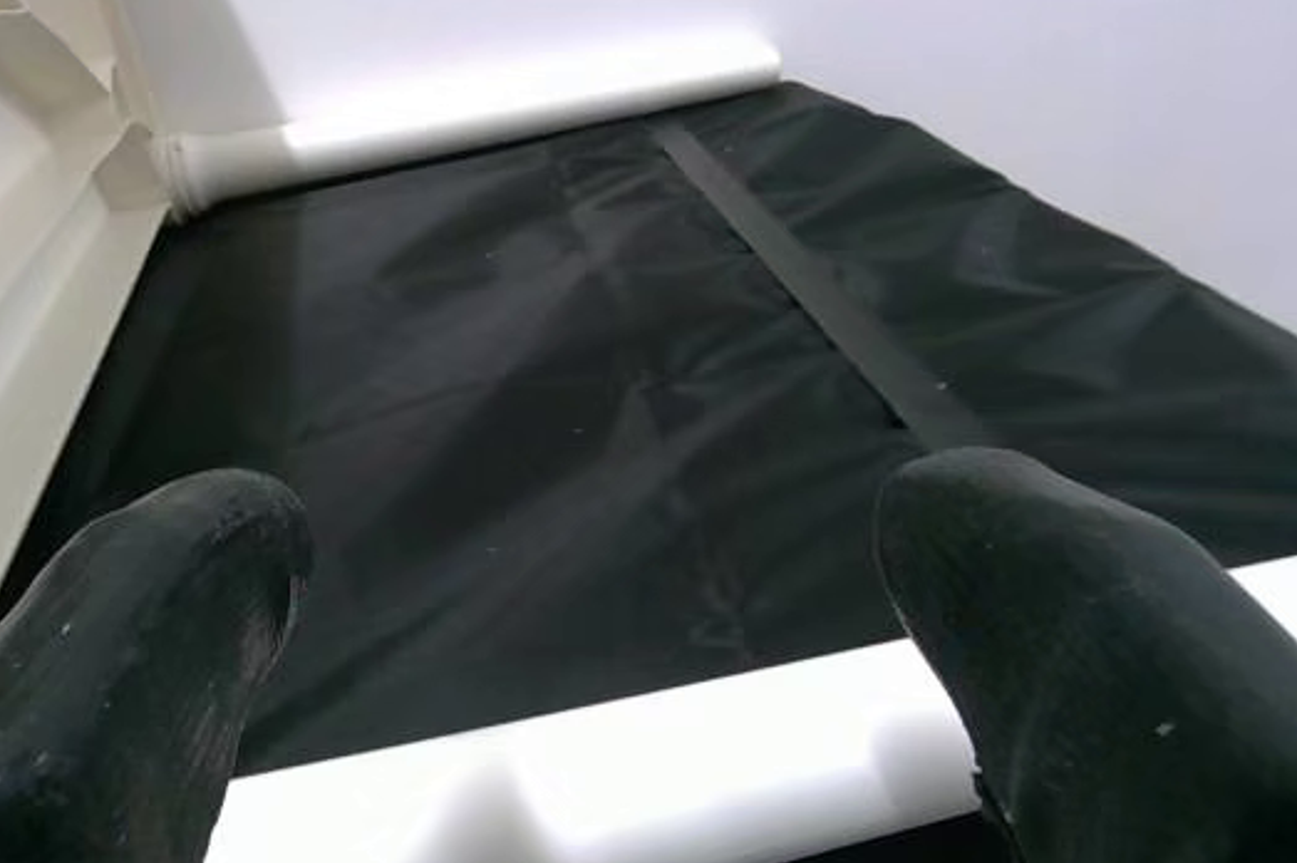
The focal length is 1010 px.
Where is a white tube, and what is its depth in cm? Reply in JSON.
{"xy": [437, 112], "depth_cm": 62.4}
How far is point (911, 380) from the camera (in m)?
0.342
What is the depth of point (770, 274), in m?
0.431
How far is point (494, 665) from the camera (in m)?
0.257
